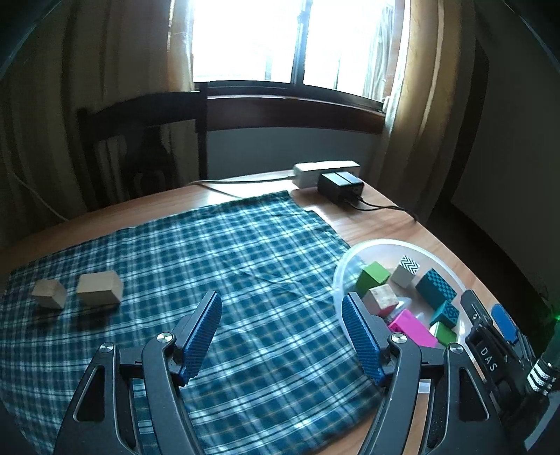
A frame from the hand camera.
distance from camera to point (377, 399) in cm?
=> 15.0 centimetres.
I need to know which is nearer the camera, point (170, 279) or point (394, 397).
=> Point (394, 397).
Is it more than 8 centimetres from the camera to point (414, 336)? True or false?
=> True.
Can you measure point (414, 336) to point (377, 399) in cm?
=> 7.4 centimetres.
quick check: point (289, 72) or point (210, 406) closer to cam?
=> Point (210, 406).
